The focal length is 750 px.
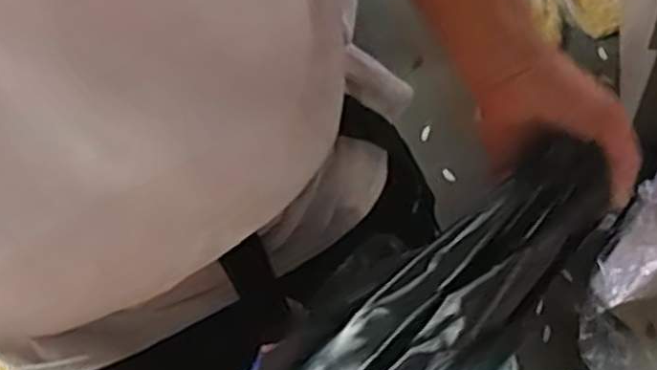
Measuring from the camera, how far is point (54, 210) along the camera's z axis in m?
0.333

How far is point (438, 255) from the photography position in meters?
0.451

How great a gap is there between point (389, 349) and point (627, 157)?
0.633ft

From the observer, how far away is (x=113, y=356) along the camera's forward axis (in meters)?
0.594

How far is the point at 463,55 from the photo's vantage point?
469 mm

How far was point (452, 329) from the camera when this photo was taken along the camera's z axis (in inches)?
17.14

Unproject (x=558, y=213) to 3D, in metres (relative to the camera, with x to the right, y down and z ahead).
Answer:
(0.143, 0.017, 0.448)

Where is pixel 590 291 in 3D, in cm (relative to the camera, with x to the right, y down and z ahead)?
(37.4, 15.1, 101.1)

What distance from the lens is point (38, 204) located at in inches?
12.78

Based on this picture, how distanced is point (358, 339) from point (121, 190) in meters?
0.170

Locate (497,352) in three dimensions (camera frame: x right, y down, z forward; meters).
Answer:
(0.111, 0.109, 0.470)

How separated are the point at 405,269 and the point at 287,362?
9.1cm

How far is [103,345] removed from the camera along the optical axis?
0.580m

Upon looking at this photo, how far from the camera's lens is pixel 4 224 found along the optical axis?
32.3 centimetres

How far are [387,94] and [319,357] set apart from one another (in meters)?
0.250

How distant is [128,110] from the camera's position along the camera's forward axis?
1.027ft
